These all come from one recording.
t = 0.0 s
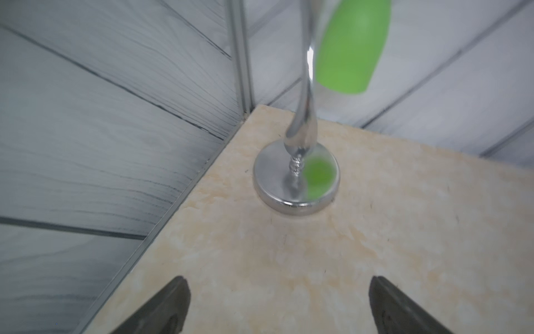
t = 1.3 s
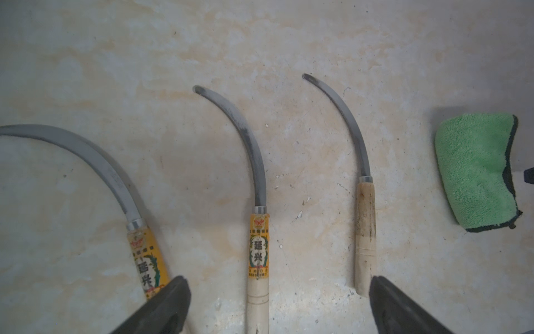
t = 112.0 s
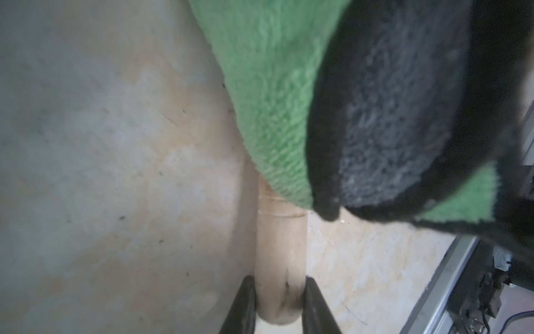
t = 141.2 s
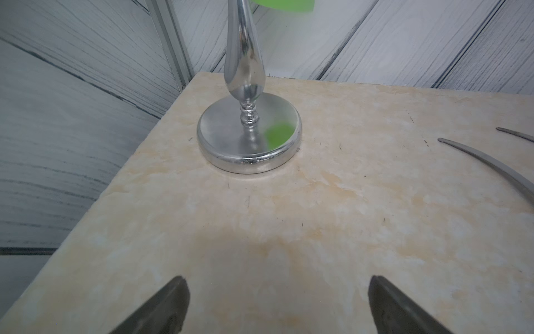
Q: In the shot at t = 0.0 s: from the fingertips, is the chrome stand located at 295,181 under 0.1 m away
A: no
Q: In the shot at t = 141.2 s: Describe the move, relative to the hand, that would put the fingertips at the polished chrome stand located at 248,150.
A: left: 0.028 m, up: 0.016 m, forward: 0.140 m
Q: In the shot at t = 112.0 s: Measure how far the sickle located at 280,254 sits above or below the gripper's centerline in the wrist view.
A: up: 0.028 m
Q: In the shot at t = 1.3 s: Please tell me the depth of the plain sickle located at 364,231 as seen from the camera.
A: 0.224 m
